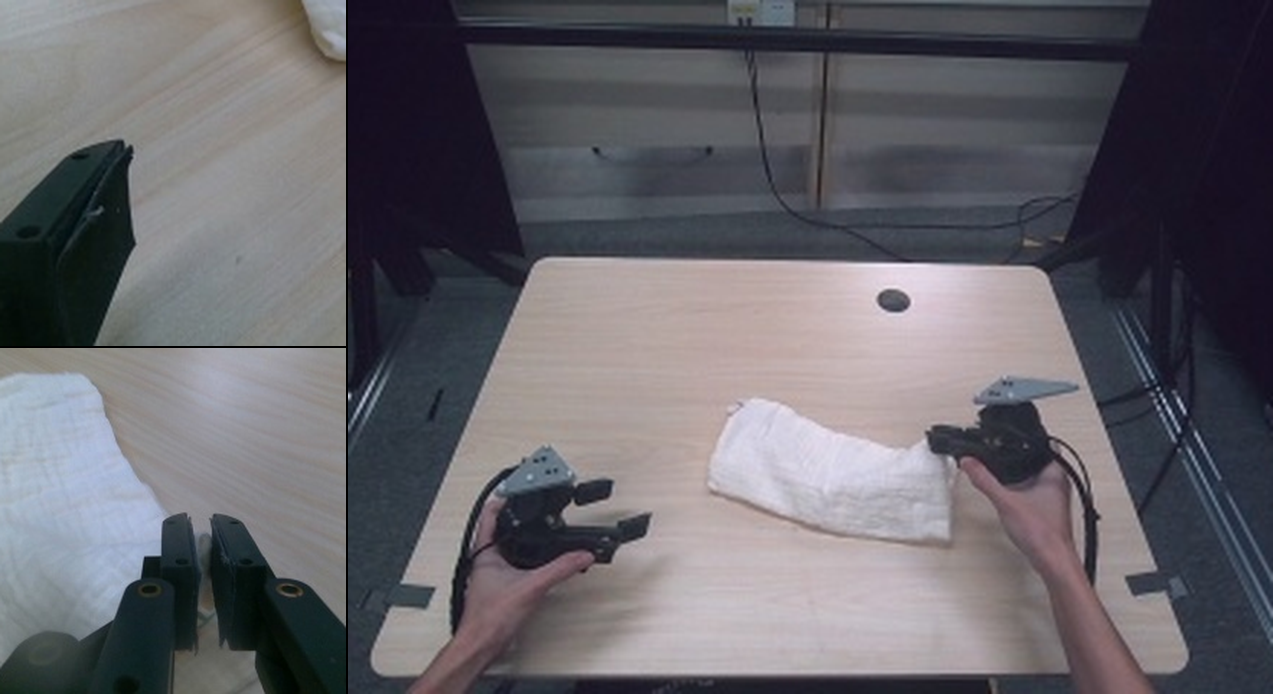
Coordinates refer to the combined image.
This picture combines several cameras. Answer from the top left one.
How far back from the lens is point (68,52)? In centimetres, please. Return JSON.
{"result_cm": 18.0}
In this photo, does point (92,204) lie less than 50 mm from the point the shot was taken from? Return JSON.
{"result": false}
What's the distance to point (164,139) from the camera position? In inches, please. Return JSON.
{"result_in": 6.5}
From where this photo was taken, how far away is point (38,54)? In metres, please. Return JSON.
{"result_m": 0.178}
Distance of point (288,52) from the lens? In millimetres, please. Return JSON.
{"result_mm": 190}
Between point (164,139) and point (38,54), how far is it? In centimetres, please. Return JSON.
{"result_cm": 5.4}
